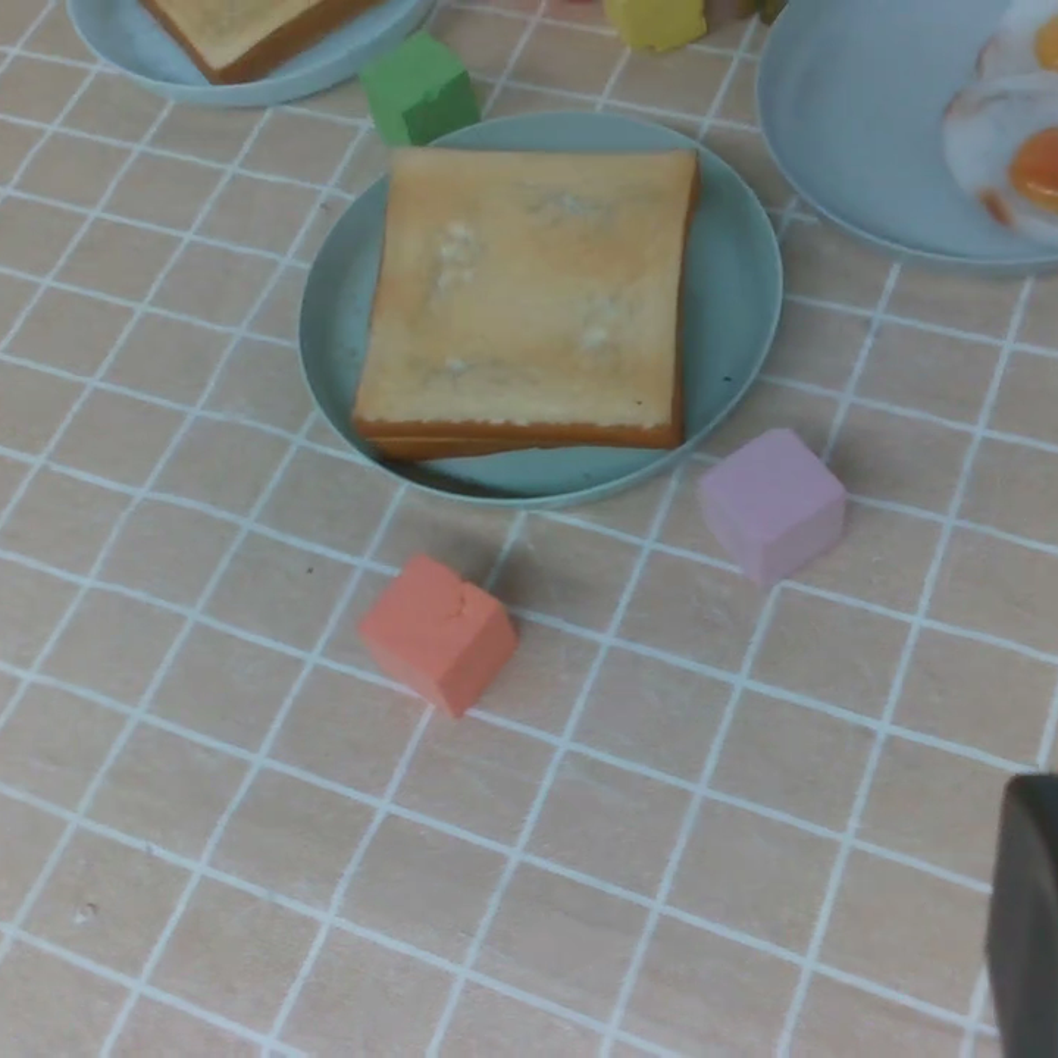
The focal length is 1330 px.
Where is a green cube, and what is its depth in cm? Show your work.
Location: (420, 91)
Edge pixels: (369, 111), (464, 69)
Size in the image = sqrt((464 - 369)^2 + (111 - 69)^2) = 104 px
True size: about 4.4 cm
Distance = focal length * true size / size in the image = 1330 * 4.4 / 104 = 56.3 cm
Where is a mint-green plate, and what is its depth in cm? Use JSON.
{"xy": [735, 296], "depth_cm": 51.8}
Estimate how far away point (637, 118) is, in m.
0.580
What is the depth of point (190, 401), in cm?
53.8
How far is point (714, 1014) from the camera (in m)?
0.398
